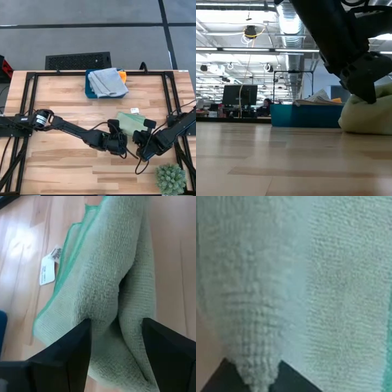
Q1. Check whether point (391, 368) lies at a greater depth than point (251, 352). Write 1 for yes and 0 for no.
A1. 1

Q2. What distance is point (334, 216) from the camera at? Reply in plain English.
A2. The z-distance from the camera to point (334, 216) is 20.4 centimeters.

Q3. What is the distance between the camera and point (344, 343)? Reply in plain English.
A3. Along the camera's viewing axis, point (344, 343) is 20.5 centimeters out.

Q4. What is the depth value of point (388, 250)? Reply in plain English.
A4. Point (388, 250) appears at a camera distance of 22.2 centimeters.

